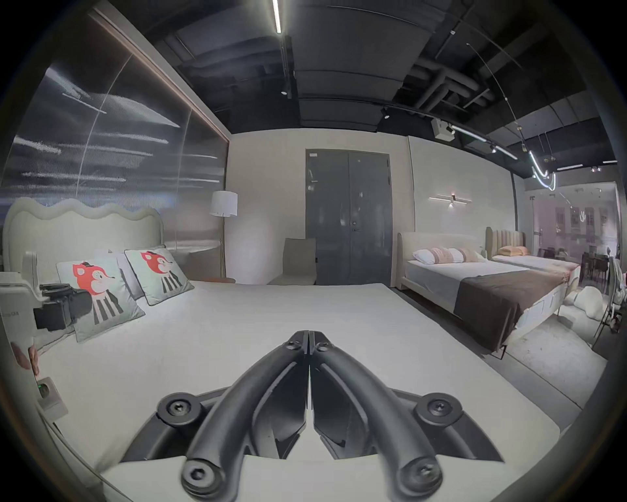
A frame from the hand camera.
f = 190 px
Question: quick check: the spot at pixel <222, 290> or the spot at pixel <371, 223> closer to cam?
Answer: The spot at pixel <222, 290>.

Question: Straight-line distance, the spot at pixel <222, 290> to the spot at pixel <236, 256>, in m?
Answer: Roughly 1.79 metres.

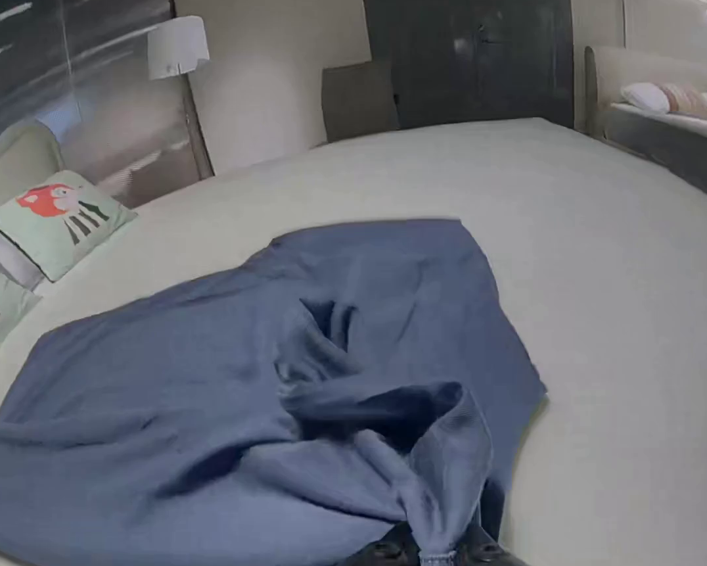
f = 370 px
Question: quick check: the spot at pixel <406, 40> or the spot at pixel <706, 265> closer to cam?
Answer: The spot at pixel <706, 265>.

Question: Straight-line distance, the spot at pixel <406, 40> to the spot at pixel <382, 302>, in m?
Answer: Roughly 2.73 metres.

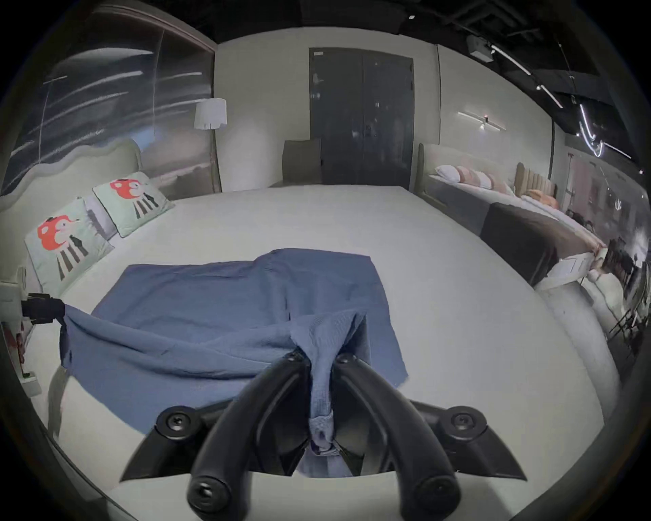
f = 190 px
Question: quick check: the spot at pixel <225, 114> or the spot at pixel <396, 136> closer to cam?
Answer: The spot at pixel <225, 114>.

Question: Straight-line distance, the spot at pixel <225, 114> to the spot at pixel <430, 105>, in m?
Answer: Roughly 2.70 metres.

